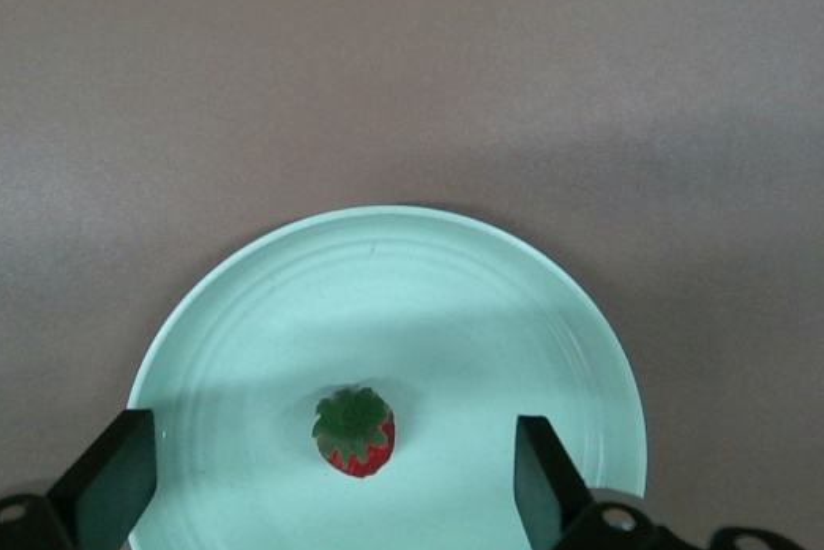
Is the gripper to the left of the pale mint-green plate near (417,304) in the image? yes
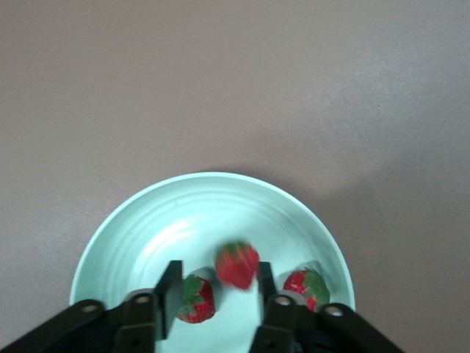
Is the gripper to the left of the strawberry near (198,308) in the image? no
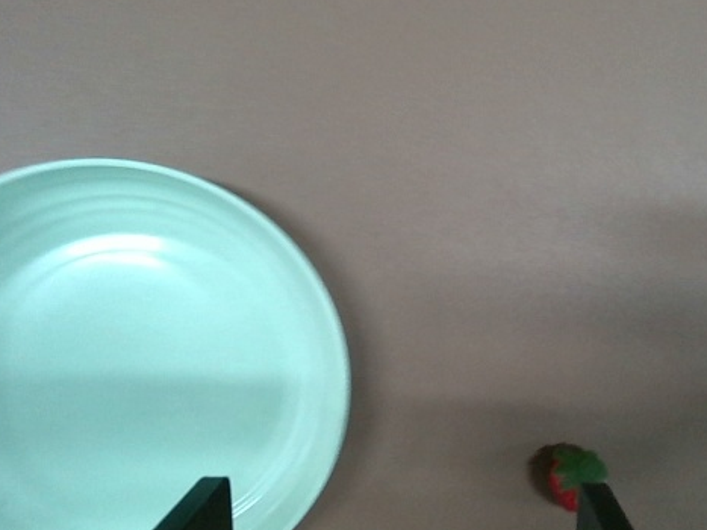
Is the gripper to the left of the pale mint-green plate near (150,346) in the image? no
